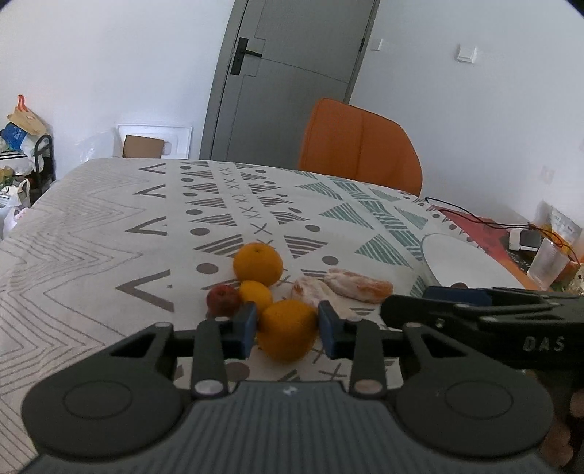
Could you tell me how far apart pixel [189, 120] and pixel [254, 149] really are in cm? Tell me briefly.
approx 45.6 cm
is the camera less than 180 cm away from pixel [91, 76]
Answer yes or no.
Yes
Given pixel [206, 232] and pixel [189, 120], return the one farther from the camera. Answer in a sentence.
That would be pixel [189, 120].
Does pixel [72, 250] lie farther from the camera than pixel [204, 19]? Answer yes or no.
No
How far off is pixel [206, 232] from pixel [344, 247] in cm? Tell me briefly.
15.1 cm
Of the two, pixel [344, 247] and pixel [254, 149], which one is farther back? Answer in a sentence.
Pixel [254, 149] sits farther back.
